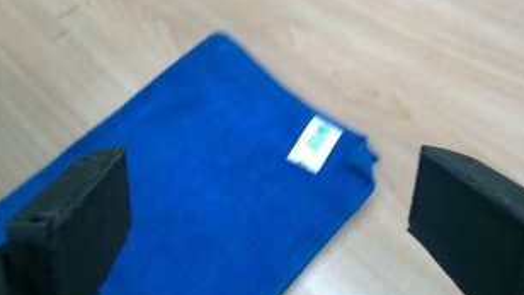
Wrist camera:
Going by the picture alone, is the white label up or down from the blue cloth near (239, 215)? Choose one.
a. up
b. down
a.
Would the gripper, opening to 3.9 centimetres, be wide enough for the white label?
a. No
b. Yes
b.
